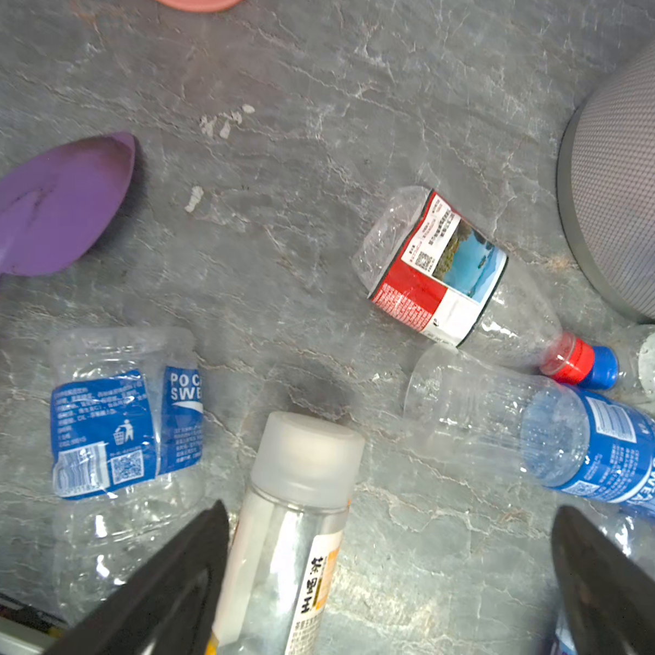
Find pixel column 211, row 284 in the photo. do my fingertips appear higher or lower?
lower
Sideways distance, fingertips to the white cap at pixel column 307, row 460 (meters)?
left by 0.036 meters
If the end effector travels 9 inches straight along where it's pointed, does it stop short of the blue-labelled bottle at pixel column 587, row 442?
no
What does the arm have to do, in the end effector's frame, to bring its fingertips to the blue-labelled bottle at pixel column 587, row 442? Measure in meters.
right by 0.125 meters, then down by 0.070 meters, then forward by 0.103 meters
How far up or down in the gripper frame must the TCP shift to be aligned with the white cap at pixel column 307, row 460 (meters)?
down by 0.060 meters
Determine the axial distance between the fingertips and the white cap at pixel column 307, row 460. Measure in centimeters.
approximately 8.2 centimeters
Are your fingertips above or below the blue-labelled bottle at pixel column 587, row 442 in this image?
below
